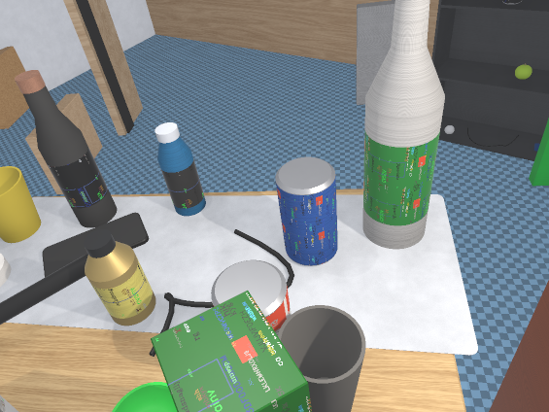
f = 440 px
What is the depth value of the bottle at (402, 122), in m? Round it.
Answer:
Approximately 0.43 m.
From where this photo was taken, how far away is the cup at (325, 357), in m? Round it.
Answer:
About 0.41 m.
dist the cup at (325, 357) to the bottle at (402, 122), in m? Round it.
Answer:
Just about 0.23 m.
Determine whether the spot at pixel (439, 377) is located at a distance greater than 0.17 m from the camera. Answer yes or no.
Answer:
yes
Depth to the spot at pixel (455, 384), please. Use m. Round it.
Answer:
0.42 m or so.
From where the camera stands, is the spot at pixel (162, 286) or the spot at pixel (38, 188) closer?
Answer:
The spot at pixel (162, 286) is closer to the camera.
